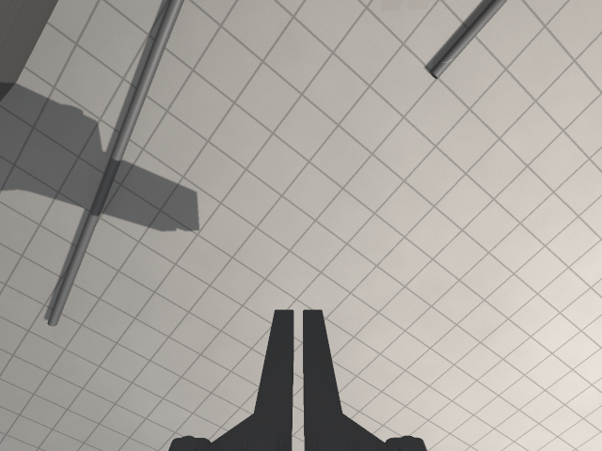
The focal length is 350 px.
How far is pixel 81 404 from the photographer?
21.2 cm

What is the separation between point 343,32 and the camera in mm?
143

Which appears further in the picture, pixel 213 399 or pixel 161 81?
pixel 213 399

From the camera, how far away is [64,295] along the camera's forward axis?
179 millimetres

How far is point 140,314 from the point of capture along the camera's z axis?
190 millimetres

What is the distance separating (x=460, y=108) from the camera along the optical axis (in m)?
0.156

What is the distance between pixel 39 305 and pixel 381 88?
0.665 feet

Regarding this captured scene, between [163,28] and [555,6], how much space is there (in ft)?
0.514

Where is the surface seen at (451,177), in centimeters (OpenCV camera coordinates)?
(7.1, -2.3, 16.7)

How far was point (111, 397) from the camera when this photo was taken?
211 mm

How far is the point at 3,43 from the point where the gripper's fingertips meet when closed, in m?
0.147

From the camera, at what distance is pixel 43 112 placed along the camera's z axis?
151mm

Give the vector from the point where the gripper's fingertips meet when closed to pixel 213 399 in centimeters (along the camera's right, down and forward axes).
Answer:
(-5.2, 7.0, 9.3)

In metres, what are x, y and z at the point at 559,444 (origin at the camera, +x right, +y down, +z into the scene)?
(0.176, 0.149, 0.240)

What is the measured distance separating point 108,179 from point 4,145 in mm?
47

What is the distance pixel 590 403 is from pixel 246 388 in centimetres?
21.9

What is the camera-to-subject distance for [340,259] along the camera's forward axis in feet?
0.596

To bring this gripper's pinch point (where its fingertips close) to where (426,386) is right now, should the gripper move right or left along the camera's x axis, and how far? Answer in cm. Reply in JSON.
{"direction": "right", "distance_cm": 7.8}

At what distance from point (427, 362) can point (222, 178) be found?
158mm

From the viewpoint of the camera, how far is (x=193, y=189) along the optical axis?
0.165m

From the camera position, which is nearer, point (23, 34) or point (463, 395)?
point (23, 34)

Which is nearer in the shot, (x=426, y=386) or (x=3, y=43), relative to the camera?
(x=3, y=43)

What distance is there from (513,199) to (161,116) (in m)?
0.169

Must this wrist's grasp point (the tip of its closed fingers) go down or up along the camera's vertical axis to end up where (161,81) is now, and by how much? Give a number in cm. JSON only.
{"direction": "up", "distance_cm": 9.7}

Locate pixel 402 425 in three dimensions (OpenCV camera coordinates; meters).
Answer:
(0.065, 0.129, 0.228)
